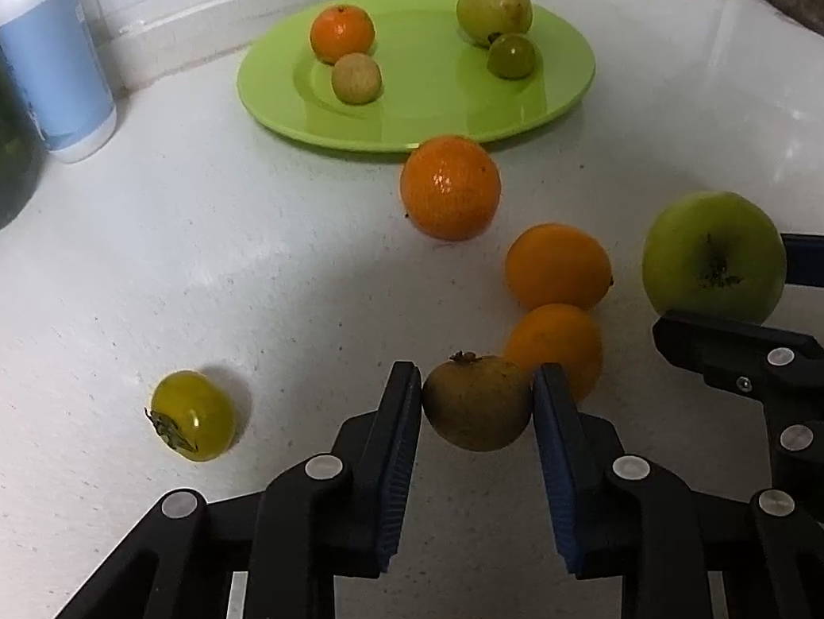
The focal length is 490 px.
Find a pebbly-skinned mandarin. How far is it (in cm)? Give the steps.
Pixel: (451, 187)
Endpoints: (443, 241), (456, 136)
Apparent size = √((456 - 443)² + (241 - 136)²) = 106 px
Physical size ≈ 4.1 cm
Depth = focal length × physical size / apparent size = 490 × 4.1 / 106 = 19.0 cm
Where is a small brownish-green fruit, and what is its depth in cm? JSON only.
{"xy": [476, 401], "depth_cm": 11.4}
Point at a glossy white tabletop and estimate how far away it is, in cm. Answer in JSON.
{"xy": [760, 95], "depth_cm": 31.3}
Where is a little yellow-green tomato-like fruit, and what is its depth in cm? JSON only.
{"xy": [194, 413], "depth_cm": 12.3}
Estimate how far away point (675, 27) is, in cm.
38.1
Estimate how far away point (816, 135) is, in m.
0.284
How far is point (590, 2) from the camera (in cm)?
39.9
